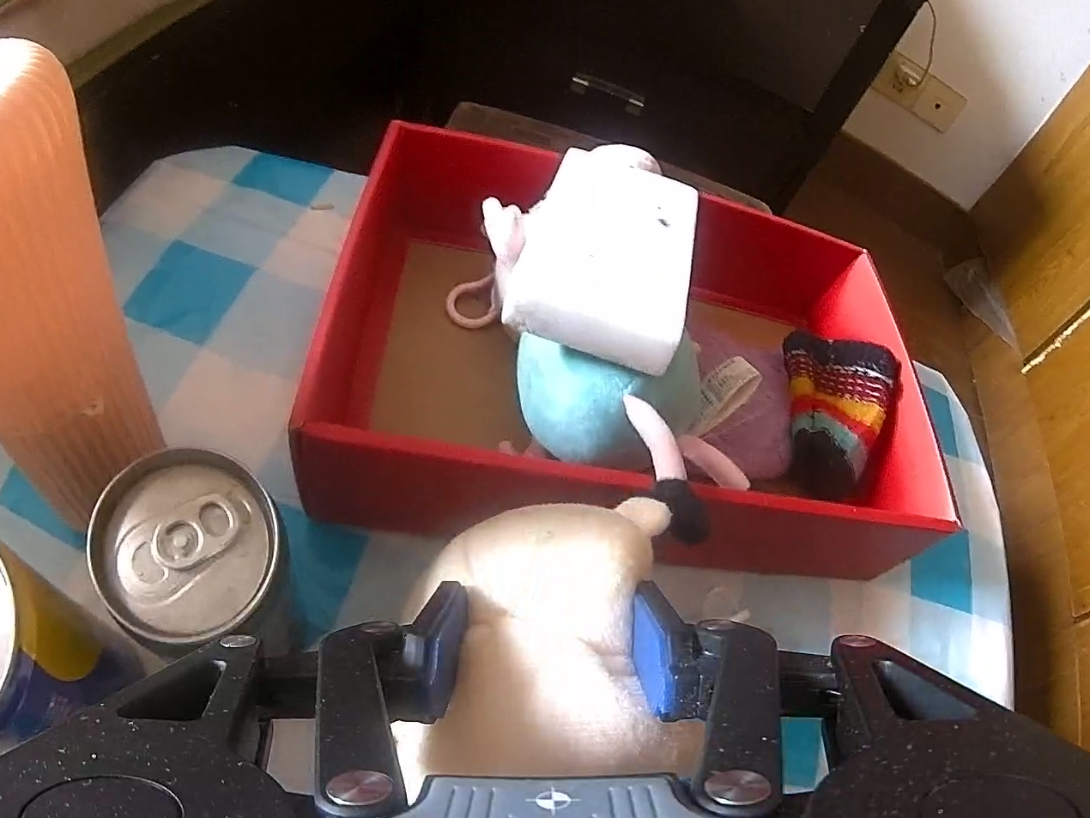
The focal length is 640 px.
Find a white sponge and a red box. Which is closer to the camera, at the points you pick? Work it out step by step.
White sponge: pixel (598, 280), depth ≈ 20.5 cm
Red box: pixel (756, 264), depth ≈ 34.6 cm
Comparison: 20.5 < 34.6
Closer: white sponge
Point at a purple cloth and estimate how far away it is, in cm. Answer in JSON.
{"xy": [756, 439], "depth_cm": 29.1}
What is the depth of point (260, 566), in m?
0.143
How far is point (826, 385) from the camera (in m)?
0.305
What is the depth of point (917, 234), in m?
1.052
